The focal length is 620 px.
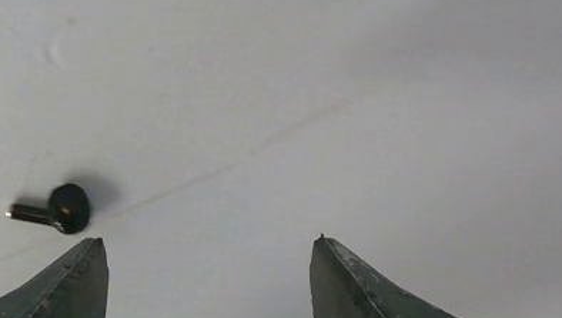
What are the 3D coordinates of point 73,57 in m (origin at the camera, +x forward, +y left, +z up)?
(0.194, 0.068, 0.033)

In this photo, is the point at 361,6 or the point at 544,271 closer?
the point at 361,6

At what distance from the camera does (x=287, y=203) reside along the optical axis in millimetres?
232

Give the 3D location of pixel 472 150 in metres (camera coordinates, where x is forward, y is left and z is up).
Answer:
(0.230, -0.068, 0.003)

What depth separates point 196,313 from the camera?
255 mm

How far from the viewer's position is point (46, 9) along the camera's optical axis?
0.186m

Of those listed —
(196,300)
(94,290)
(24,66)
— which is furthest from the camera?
(196,300)

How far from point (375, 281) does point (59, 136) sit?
13.7 centimetres

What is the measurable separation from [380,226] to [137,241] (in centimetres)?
9.4

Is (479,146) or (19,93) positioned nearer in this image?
(19,93)

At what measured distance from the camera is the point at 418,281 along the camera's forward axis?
0.259 metres

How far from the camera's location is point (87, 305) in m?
0.116

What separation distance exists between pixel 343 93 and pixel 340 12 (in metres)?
0.028

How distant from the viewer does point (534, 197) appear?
0.800ft

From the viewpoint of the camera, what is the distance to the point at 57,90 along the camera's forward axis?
199mm

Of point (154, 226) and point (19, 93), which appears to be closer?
point (19, 93)

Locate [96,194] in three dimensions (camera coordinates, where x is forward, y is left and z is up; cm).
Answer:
(22.0, 6.9, -1.3)

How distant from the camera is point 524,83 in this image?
0.219 metres

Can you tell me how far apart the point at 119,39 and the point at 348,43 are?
7.4 centimetres

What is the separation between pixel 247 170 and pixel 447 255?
9.1 centimetres

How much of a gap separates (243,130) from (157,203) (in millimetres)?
43

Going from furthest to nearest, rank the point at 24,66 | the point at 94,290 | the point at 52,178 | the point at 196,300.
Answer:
the point at 196,300 → the point at 52,178 → the point at 24,66 → the point at 94,290

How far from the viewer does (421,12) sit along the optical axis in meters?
0.202
